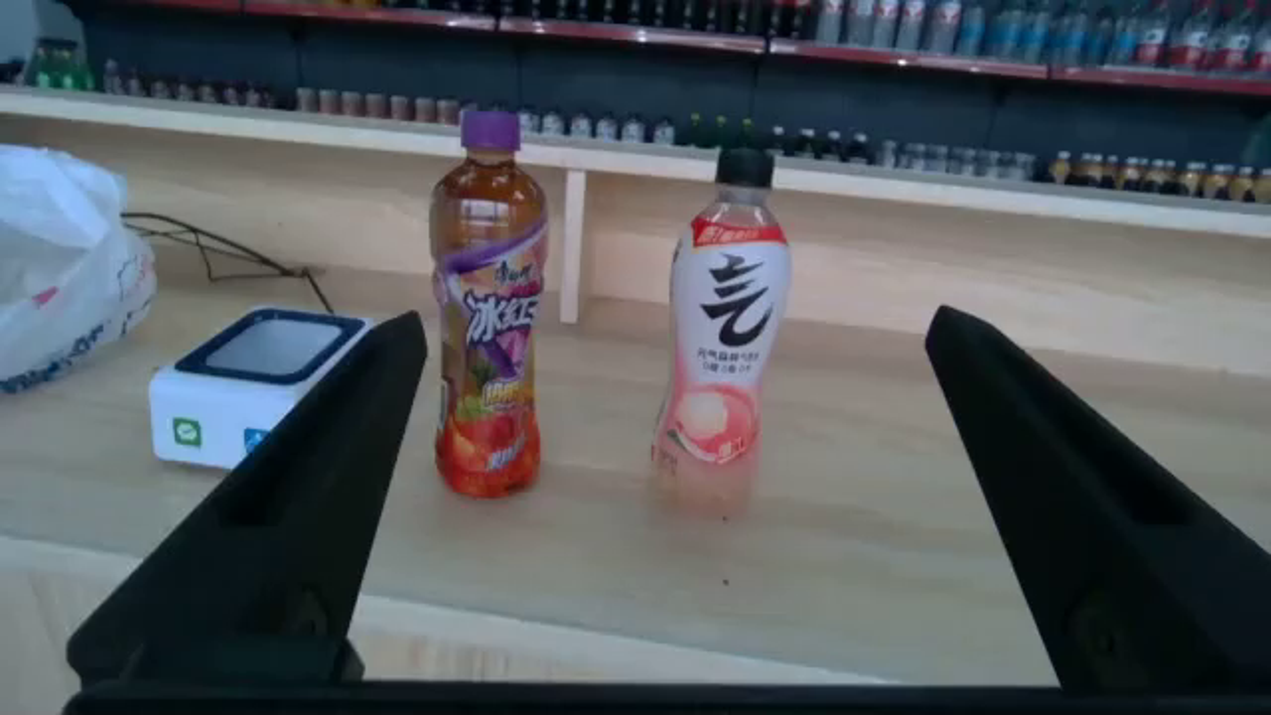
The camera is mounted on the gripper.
Between the white barcode scanner and the white plastic shopping bag, the object deeper in the scene is the white plastic shopping bag.
The object referred to as the black-capped pink-and-white bottle at (x=725, y=332) is roughly 0.20 metres long.
The white plastic shopping bag and the white barcode scanner sit about 0.30 metres from each other.
A gripper closing on the black-capped pink-and-white bottle at (x=725, y=332) needs an opening of about 0.06 metres.
